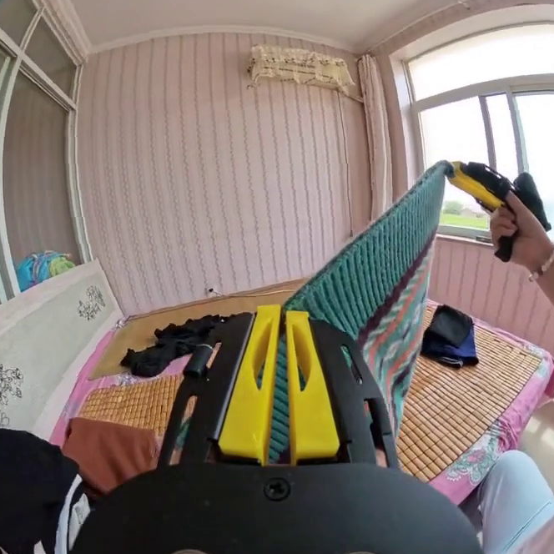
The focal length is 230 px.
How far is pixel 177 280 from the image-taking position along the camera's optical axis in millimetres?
2334

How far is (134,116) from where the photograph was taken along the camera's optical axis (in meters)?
1.82

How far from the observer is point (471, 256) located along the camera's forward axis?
1774 mm

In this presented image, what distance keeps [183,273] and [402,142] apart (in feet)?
9.38

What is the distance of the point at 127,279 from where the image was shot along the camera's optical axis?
2.15 m

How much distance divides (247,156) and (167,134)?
852 millimetres

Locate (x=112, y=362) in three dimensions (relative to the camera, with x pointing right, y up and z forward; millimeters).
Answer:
(-1154, -558, 1328)

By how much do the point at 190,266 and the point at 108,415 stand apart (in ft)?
5.51

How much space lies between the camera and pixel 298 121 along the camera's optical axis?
2350 mm

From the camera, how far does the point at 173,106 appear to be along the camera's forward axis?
192.3 cm

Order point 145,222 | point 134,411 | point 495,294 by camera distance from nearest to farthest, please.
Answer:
point 134,411
point 495,294
point 145,222

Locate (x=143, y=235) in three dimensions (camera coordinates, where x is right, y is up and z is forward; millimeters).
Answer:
(-1323, 436, 2131)

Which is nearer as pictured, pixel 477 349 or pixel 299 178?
pixel 477 349

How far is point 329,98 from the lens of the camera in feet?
7.79

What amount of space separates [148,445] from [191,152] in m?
2.39

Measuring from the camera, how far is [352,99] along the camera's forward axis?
2.45m

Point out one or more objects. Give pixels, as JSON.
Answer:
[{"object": "patterned wool sweater", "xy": [383, 297]}]

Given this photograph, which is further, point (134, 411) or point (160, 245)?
point (160, 245)
